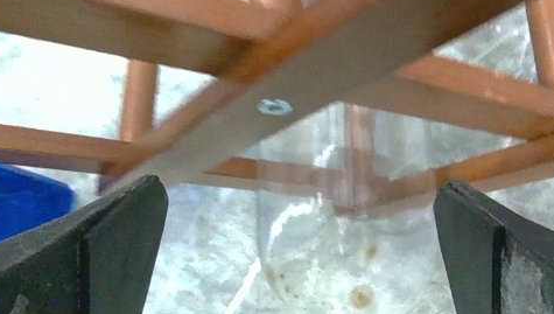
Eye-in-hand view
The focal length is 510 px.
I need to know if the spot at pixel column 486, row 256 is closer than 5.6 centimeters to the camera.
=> No.
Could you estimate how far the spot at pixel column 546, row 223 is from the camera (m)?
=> About 0.224 meters.
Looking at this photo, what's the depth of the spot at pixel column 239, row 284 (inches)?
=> About 10.2 inches.
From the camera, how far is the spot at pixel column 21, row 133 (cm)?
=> About 17.5 centimeters.
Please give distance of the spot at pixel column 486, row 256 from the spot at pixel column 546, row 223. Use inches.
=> About 5.8 inches.
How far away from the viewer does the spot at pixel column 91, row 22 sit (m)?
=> About 0.093 meters.
